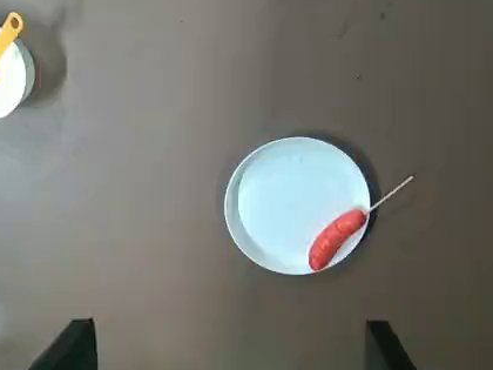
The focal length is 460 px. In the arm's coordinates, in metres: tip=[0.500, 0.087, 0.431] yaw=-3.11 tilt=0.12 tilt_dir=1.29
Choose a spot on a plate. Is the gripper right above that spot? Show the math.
Plate: pixel (295, 183)
Where the gripper would land: (265, 131)
Offset right in the picture: about 0.038 m
Offset up in the picture: about -0.066 m
Picture right, in the arm's axes = (cos(yaw), sin(yaw)) = (cos(-3.11), sin(-3.11)) = (-1.000, -0.032)
Picture up, in the arm's axes = (-sin(yaw), cos(yaw)) = (0.032, -1.000)
Move = offset right * picture right + offset up * picture up = 0.038 * (-1.000, -0.032) + (-0.066) * (0.032, -1.000) = (-0.040, 0.065) m
New position = tip + move = (0.500, 0.087) + (-0.040, 0.065) = (0.460, 0.152) m
Length of the move = sqrt((-0.040)^2 + 0.065^2) = 0.076 m
Lined up (within 0.02 m)? 0.076 >= 0.02, so no
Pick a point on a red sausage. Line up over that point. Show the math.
Red sausage: pixel (346, 224)
Where the gripper would land: (265, 131)
Offset right in the picture: about 0.103 m
Offset up in the picture: about -0.115 m
Picture right, in the arm's axes = (cos(yaw), sin(yaw)) = (cos(-3.11), sin(-3.11)) = (-1.000, -0.032)
Picture up, in the arm's axes = (-sin(yaw), cos(yaw)) = (0.032, -1.000)
Move = offset right * picture right + offset up * picture up = 0.103 * (-1.000, -0.032) + (-0.115) * (0.032, -1.000) = (-0.107, 0.112) m
New position = tip + move = (0.500, 0.087) + (-0.107, 0.112) = (0.393, 0.199) m
Length of the move = sqrt((-0.107)^2 + 0.112^2) = 0.155 m
Already lined up (within 0.02 m)? 0.155 >= 0.02, so no
